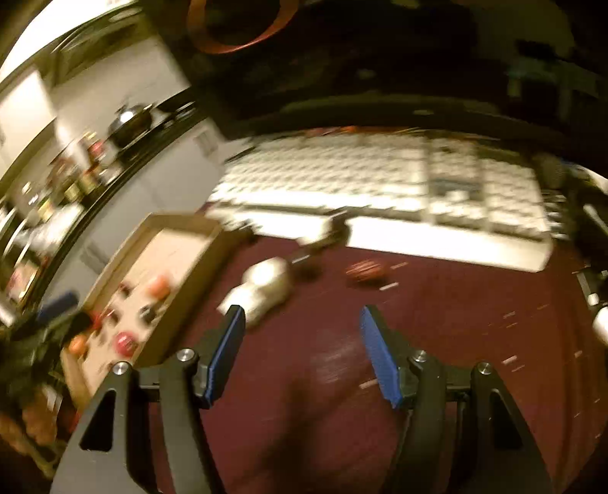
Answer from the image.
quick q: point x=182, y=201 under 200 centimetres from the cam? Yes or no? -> yes
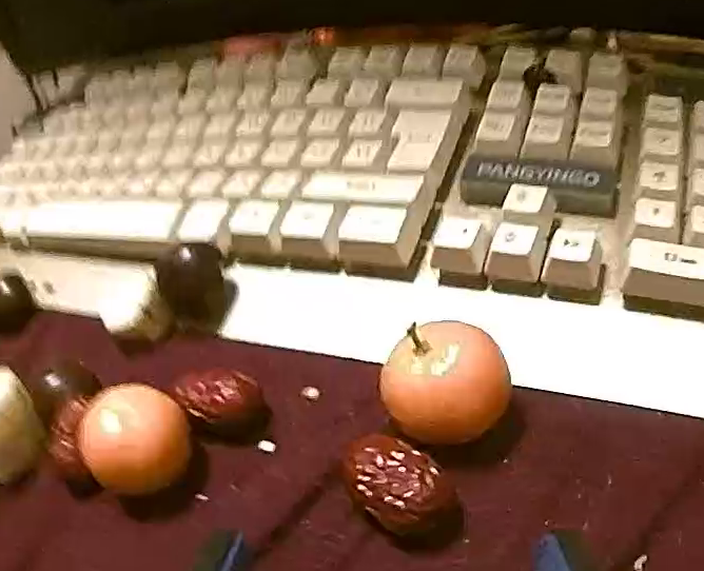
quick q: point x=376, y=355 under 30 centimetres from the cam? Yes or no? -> yes
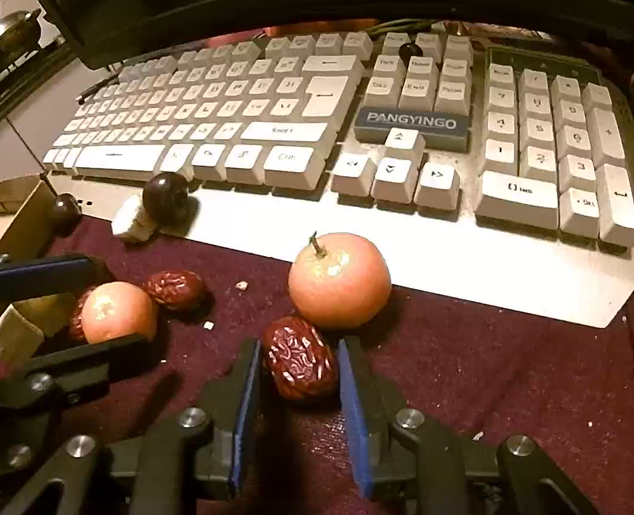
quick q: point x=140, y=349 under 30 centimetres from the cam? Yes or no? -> yes
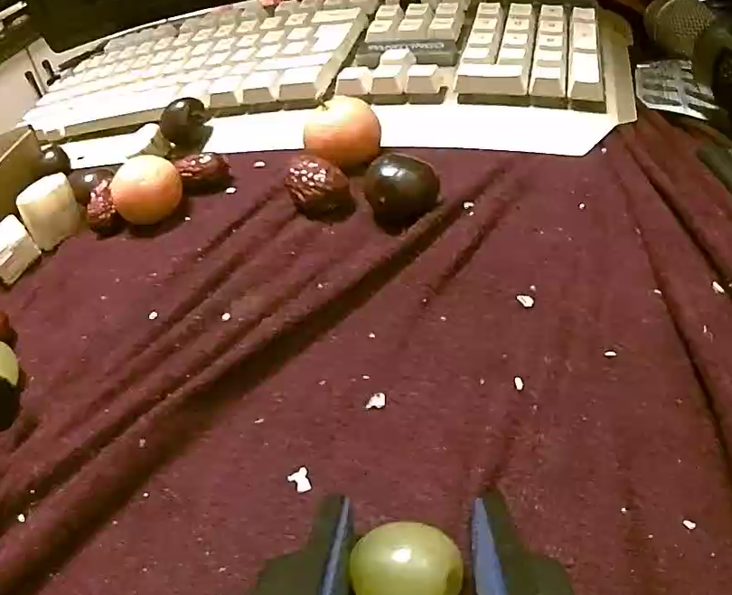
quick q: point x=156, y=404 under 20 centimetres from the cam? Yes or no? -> yes
